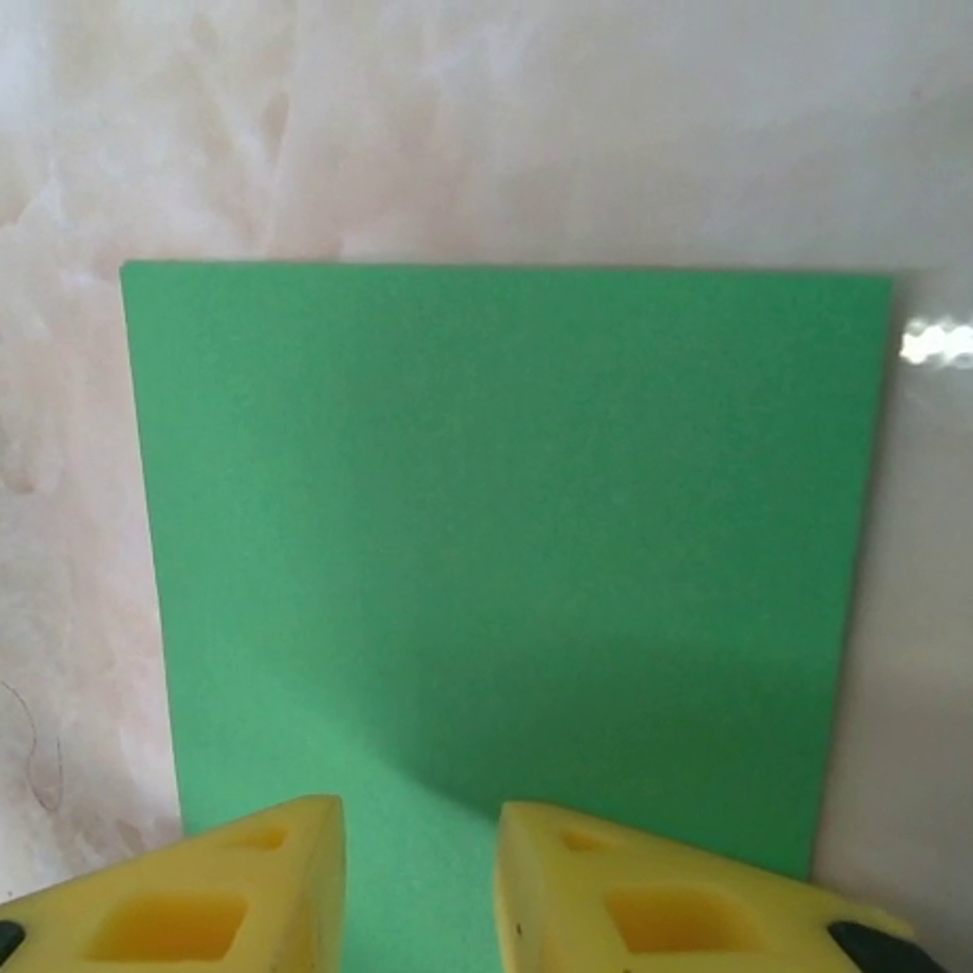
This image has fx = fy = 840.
1. Is the green paper sheet located at (506,532) within a radius of 7 cm around the gripper fingertips?
Yes.
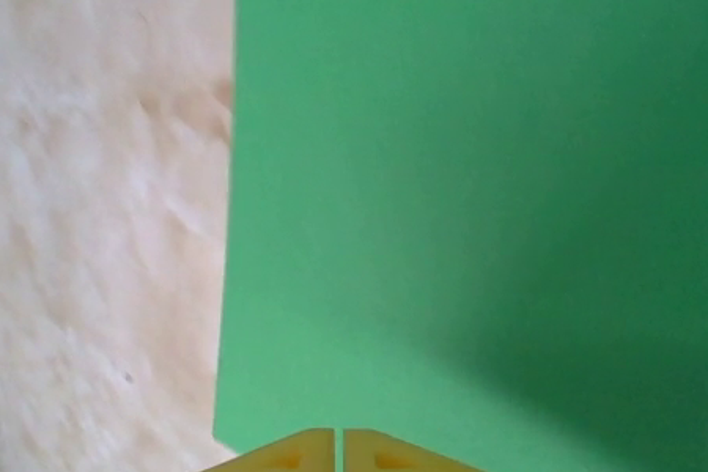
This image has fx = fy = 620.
2. Is the green paper sheet located at (537,92) within a radius of 15 cm around the gripper fingertips?
Yes.
